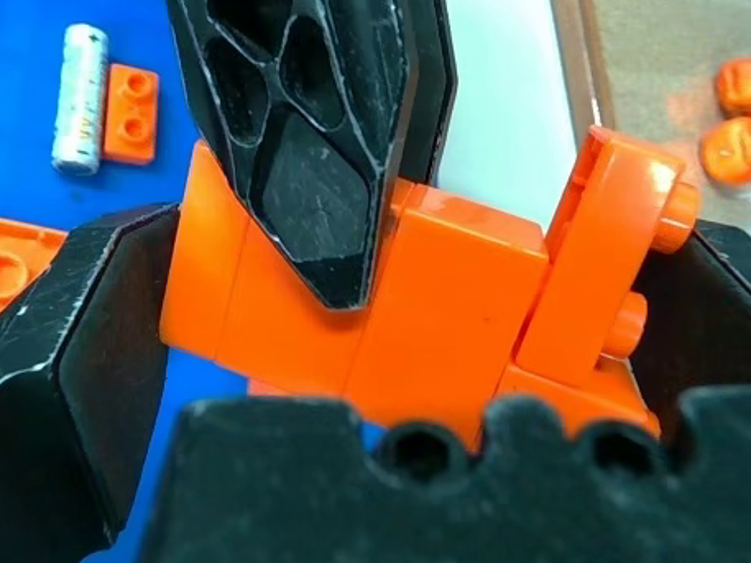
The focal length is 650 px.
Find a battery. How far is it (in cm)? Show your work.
Position in the image: (82, 76)
Edge pixels: (60, 97), (104, 101)
Size in the image = sqrt((104 - 60)^2 + (101 - 97)^2) = 44 px
Physical size ≈ 1.3 cm
Depth = focal length * physical size / size in the image = 650 * 1.3 / 44 = 19.2 cm
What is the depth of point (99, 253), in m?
0.07
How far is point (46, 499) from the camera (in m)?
0.06
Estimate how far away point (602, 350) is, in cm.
8.1
